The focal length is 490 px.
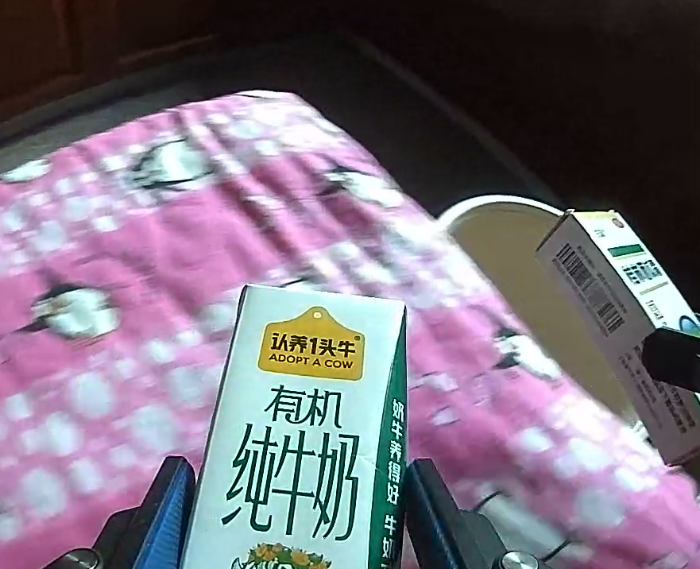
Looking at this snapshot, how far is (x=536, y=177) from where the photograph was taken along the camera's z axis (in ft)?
3.911

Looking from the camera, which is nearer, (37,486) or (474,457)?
(37,486)

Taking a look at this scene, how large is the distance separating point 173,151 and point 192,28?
1.084 metres

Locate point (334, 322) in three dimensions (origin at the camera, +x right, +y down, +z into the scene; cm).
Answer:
(-0.4, 1.0, 12.6)

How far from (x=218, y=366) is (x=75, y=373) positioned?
71 mm

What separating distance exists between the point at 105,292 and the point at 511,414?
0.706 ft

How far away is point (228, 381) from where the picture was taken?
0.114 metres

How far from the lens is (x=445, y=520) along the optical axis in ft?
0.290

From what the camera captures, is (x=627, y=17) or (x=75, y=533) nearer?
(x=75, y=533)

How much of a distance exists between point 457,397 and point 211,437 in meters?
0.152

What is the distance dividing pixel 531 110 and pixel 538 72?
0.102 meters

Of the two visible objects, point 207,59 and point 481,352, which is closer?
point 481,352

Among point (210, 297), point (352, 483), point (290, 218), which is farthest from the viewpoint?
point (290, 218)

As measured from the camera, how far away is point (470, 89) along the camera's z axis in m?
1.238

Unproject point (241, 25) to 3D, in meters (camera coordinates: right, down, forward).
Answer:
(-0.284, -0.746, 1.235)

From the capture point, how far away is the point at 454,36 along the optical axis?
1.192 meters

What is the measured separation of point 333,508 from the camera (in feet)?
0.320

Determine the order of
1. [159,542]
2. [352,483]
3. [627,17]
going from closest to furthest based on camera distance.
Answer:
[159,542], [352,483], [627,17]

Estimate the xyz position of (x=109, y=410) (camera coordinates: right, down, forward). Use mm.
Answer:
(-109, 55, 197)

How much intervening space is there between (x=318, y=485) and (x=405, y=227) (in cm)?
21.3

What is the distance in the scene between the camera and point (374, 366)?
121mm

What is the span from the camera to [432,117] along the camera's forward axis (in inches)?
52.67

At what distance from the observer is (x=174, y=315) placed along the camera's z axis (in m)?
0.233
